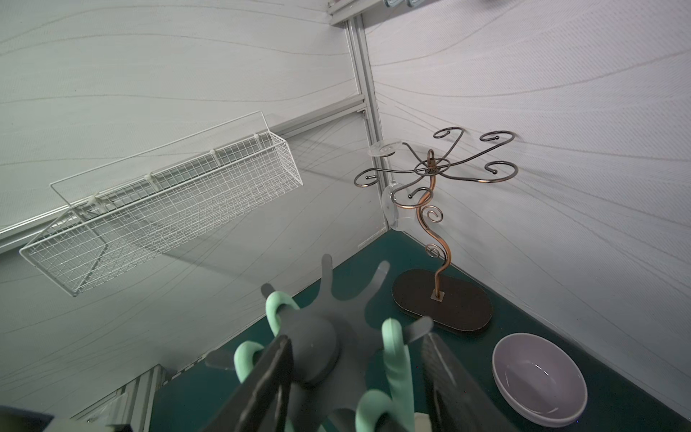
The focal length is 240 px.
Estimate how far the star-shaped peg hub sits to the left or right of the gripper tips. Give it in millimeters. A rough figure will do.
Left: 19 millimeters.
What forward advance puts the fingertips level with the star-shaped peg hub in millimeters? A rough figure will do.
10 millimeters.
